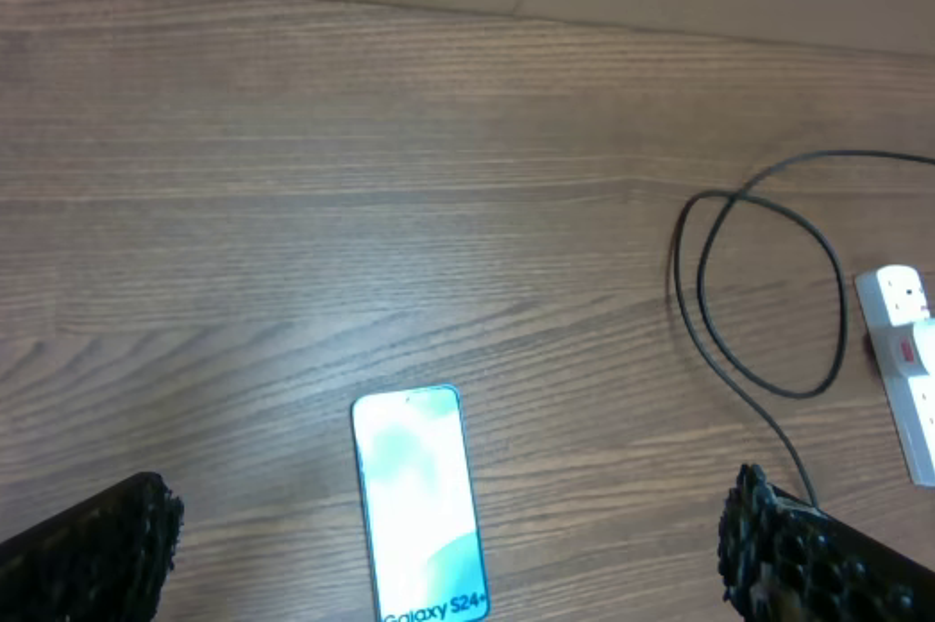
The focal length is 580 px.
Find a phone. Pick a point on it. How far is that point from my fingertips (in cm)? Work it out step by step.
Where the fingertips would meet: pixel (451, 507), depth ~ 9.5 cm
Phone: pixel (426, 551), depth ~ 38.9 cm
Ahead = object depth - fingertip depth = 38.9 - 9.5 = 29.4 cm
Right of the fingertips ~ -2.0 cm
Down from the fingertips ~ 13.4 cm
Straight-line distance = sqrt(ahead**2 + right**2 + down**2) = sqrt(29.4**2 + (-2.0)**2 + 13.4**2) = 32.4 cm
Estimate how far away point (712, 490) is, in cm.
47.5
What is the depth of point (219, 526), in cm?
35.9
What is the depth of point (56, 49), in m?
0.39
